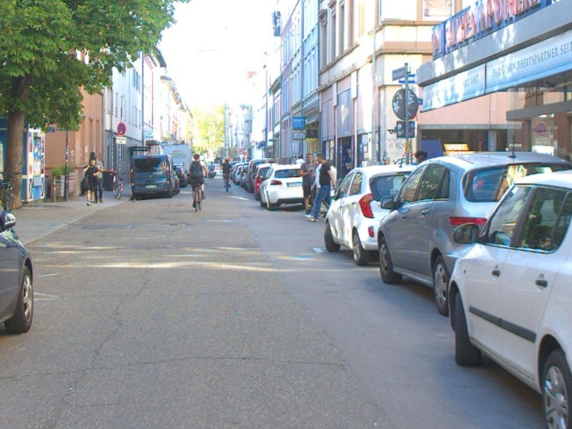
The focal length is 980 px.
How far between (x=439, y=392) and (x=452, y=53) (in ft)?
37.0

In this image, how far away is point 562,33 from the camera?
12255mm

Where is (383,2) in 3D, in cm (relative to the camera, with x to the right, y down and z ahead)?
(329, -686, 3322)

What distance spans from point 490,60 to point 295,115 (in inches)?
2066

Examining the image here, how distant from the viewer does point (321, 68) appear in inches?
1987

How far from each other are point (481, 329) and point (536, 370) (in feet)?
4.62

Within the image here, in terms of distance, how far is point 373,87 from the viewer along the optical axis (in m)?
32.9

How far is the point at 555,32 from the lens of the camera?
12520 millimetres

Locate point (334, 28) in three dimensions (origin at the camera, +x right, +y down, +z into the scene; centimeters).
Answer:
(231, -839, 4649)

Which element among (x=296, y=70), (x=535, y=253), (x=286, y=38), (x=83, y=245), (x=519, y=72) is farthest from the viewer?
(x=286, y=38)

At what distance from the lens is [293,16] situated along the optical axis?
2769 inches

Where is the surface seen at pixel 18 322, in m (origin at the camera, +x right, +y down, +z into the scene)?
(-2.42, 0.93, 8.84)

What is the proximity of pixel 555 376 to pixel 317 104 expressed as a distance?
48.2 m

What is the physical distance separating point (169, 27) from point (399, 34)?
762 centimetres

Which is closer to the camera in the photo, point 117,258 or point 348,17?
point 117,258

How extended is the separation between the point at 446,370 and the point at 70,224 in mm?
19055

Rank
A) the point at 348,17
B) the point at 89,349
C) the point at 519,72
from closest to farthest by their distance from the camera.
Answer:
the point at 89,349 < the point at 519,72 < the point at 348,17

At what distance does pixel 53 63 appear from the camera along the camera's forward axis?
83.5ft

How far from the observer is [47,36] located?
88.9ft

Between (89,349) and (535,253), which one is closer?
(535,253)

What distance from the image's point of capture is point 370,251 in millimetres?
15214

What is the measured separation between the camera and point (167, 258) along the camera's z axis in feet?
52.0

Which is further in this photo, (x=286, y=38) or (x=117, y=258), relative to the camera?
(x=286, y=38)
